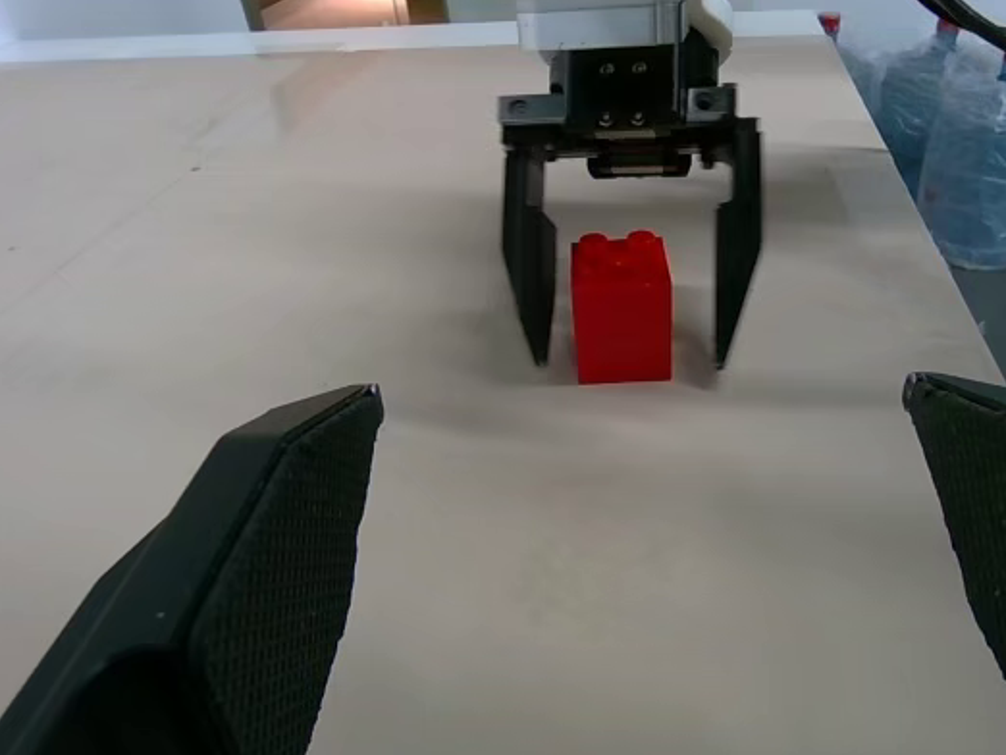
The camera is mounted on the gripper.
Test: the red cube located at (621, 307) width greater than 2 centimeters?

yes

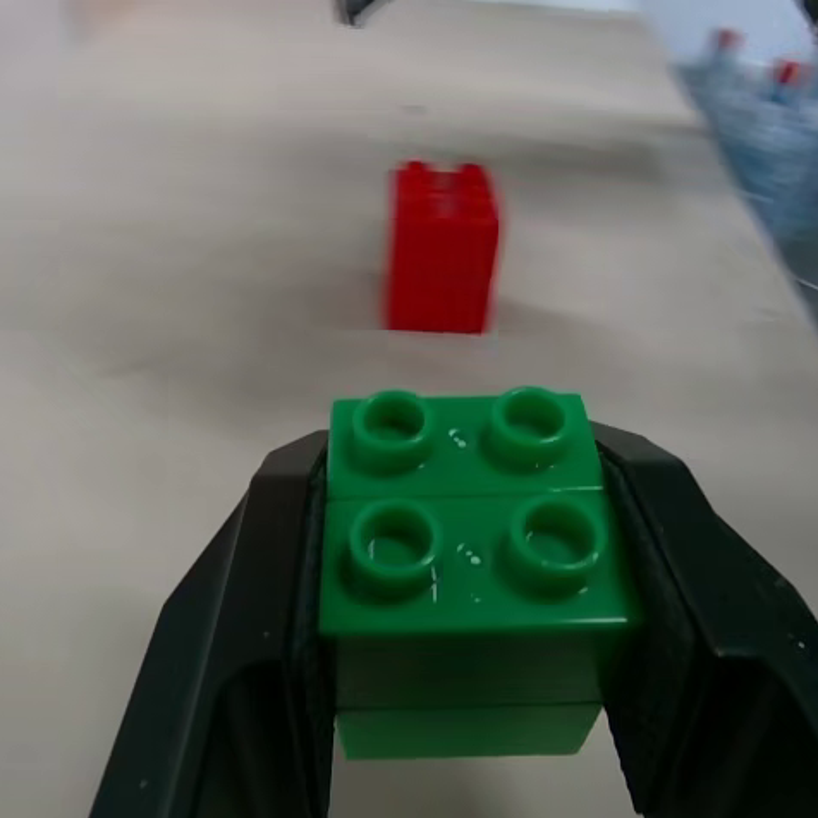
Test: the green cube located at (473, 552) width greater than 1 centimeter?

yes

